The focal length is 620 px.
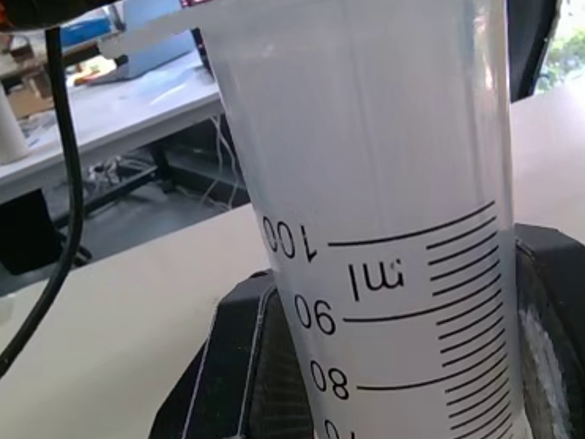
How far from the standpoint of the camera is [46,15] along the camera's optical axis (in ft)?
0.368

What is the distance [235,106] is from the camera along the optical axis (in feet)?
0.244

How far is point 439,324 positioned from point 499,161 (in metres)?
0.021

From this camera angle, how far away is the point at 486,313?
0.077 meters

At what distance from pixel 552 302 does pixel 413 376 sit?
20 mm

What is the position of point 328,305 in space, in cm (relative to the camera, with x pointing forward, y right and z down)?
(7.6, 0.5, 1.1)

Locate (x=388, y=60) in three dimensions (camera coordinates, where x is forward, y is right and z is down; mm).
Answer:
(66, 10, -17)

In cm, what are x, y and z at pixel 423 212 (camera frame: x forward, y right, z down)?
(7.0, 1.5, -0.1)

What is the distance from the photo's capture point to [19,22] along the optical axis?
0.371ft

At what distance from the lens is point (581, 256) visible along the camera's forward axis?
74 mm

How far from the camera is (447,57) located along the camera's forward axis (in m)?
0.068

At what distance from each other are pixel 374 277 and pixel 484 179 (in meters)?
0.017

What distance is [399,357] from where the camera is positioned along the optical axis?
7.6 centimetres

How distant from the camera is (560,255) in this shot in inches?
2.97

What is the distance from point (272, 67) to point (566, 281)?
4.1 cm

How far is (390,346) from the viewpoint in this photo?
0.075m

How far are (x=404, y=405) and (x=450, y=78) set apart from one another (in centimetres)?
4.1
